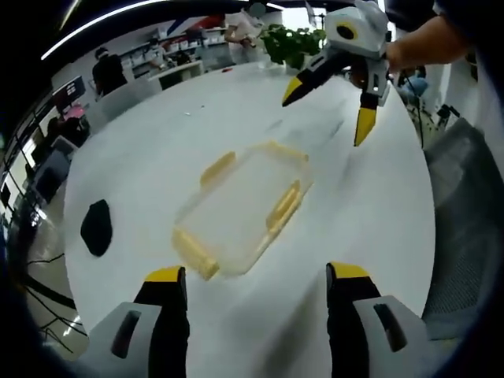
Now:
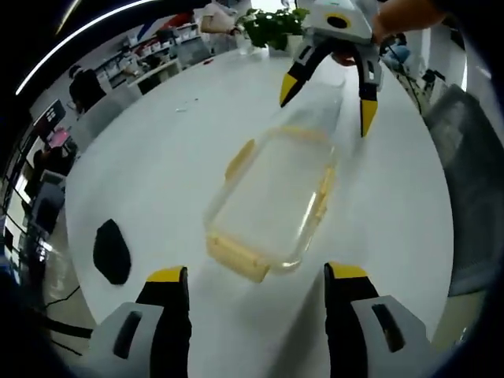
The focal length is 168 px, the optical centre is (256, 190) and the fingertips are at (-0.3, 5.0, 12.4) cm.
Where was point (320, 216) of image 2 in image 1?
[275, 231]
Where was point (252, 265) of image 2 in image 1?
[203, 262]
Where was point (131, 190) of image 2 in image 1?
[128, 178]
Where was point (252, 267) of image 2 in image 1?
[203, 264]
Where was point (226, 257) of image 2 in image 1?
[185, 251]
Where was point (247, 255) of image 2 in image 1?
[200, 253]
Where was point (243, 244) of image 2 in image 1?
[198, 242]
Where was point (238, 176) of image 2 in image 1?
[213, 185]
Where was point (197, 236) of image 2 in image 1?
[168, 230]
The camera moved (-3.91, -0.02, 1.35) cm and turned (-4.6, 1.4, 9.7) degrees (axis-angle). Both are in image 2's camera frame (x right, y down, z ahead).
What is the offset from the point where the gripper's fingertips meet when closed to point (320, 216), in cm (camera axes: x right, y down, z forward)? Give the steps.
Same point in image 1: (275, 231)
Lens distortion: small
Corrected for the turn = (275, 231) rotated by (4.6, -1.4, -9.7) degrees = (276, 214)
Disparity in x = 276 - 320 = -44 px
Pixels from centre = 276 - 256 = 20 px
Depth = (focal length * move right - pixels from centre * move ahead) / disparity = (168 * (-3.91) - 20 * 1.35) / (-44) = (-656.88 - 27) / (-44) = -683.88 / (-44) = 15.5 cm
Right of the camera ~ 6.3 cm
Down from the camera ~ 2.6 cm
From the fingertips = (right, down, depth) - fingertips = (6.3, 2.6, 15.5) - (-0.3, 5.0, 12.4) = (6.6, -2.4, 3.1) cm
Is that point where the fingertips would close? no
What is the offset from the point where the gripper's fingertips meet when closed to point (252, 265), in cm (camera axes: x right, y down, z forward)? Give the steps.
Same point in image 1: (203, 262)
Lens distortion: too large to triangulate
Estimated depth ~ 13.4 cm
Right of the camera ~ -0.3 cm
Down from the camera ~ 6.5 cm
From the fingertips = (right, down, depth) - fingertips = (-0.3, 6.5, 13.4) - (-0.3, 5.0, 12.4) = (0.0, 1.5, 1.0) cm
Is that point where the fingertips would close? maybe
